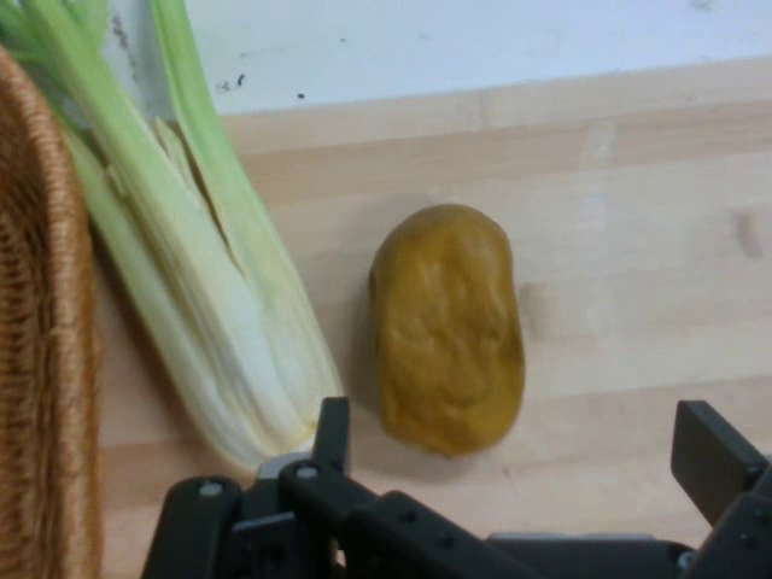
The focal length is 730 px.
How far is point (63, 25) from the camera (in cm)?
31.7
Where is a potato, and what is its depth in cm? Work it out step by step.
Pixel: (446, 329)
Edge pixels: (435, 205), (458, 456)
Apparent size = √((458 - 435)² + (456 - 205)²) = 252 px
Actual size ≈ 9.3 cm
Depth = focal length × actual size / apparent size = 730 × 9.3 / 252 = 26.9 cm
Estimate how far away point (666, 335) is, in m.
0.302
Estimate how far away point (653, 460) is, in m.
0.289
